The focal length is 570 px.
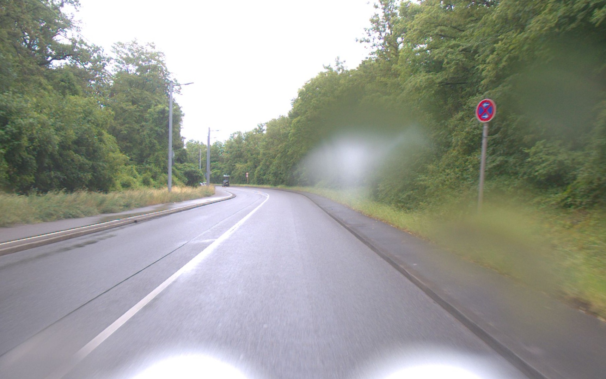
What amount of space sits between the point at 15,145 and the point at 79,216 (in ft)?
12.2

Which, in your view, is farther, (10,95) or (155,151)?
(155,151)

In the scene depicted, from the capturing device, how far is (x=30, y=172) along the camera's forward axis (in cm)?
2450

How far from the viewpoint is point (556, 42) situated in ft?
49.8

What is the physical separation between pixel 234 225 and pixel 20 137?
10.0 m

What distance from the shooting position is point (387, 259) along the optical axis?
1106 cm

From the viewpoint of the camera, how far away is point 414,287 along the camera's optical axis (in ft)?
27.2

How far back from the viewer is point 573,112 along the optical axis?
15313 mm

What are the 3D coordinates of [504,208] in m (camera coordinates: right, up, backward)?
(6.20, -0.57, -17.54)

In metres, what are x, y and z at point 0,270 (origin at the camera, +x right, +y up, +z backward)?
(-5.01, -1.28, -9.49)

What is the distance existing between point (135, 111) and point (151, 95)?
8.79 feet

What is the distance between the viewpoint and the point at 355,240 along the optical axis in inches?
572

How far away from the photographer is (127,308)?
6.90m

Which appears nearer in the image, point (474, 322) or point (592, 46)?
point (474, 322)

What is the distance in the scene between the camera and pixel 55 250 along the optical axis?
12.4m

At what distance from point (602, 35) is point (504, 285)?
32.7 ft

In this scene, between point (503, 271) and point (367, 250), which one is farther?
point (367, 250)

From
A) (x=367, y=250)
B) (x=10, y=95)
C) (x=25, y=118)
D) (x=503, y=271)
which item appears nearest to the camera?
(x=503, y=271)

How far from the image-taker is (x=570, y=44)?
1631cm

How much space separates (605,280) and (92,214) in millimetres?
20790

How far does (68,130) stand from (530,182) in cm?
2197

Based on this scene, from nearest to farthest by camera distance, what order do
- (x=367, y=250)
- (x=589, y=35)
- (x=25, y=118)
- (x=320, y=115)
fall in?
(x=367, y=250)
(x=589, y=35)
(x=25, y=118)
(x=320, y=115)

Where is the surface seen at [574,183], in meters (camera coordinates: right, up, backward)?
(7.13, 0.14, -14.92)
